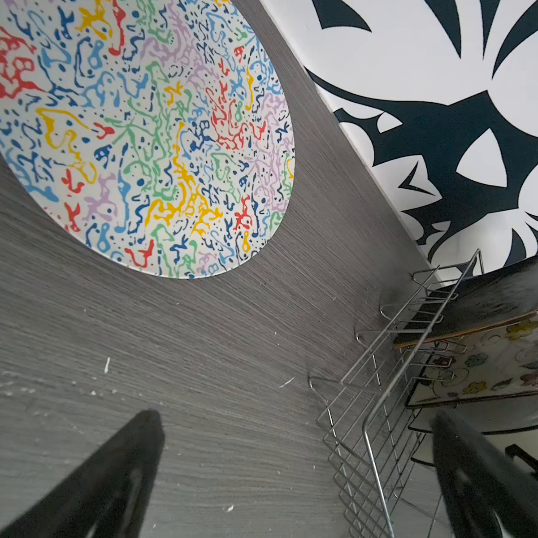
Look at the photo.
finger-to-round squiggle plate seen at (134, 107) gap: 0.24 meters.
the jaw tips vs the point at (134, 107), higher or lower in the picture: Lower.
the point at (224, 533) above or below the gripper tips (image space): Below.
